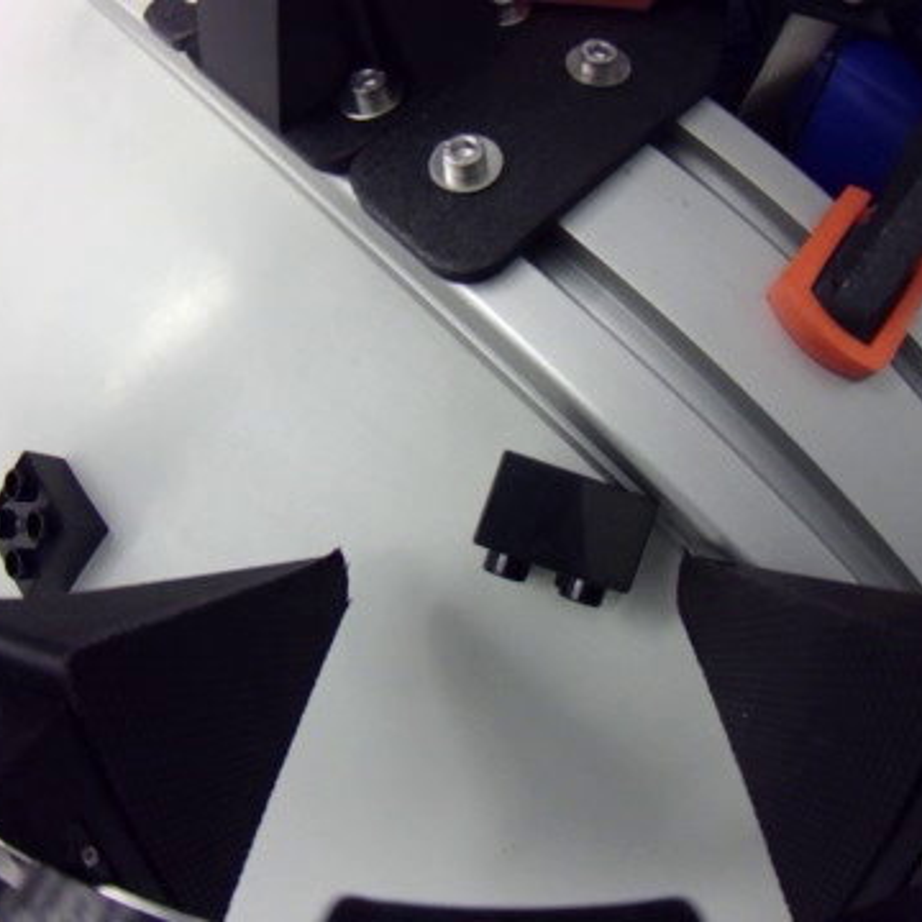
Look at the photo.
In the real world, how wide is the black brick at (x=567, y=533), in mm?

19 millimeters

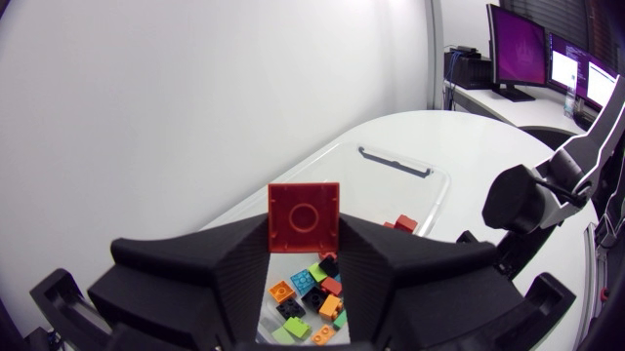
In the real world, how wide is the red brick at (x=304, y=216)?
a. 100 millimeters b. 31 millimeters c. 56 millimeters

b

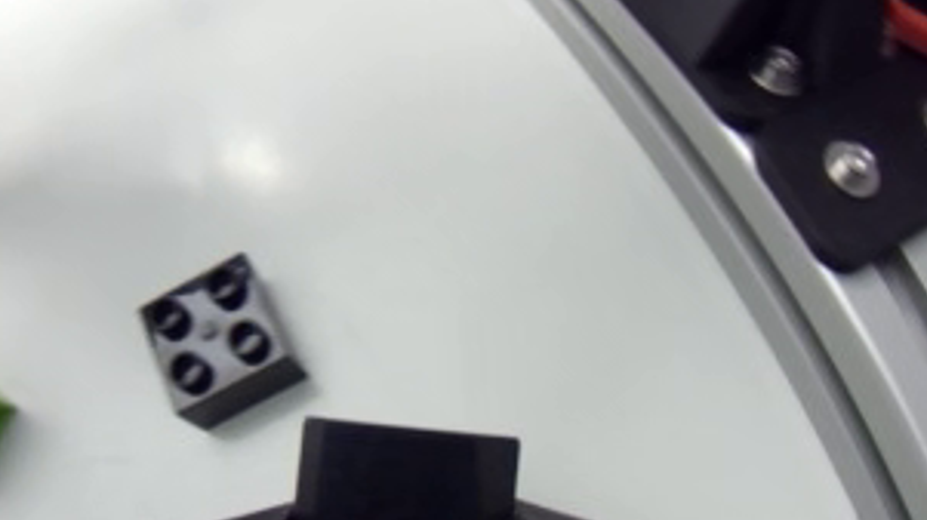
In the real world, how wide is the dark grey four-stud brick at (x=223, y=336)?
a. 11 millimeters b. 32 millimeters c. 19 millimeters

b

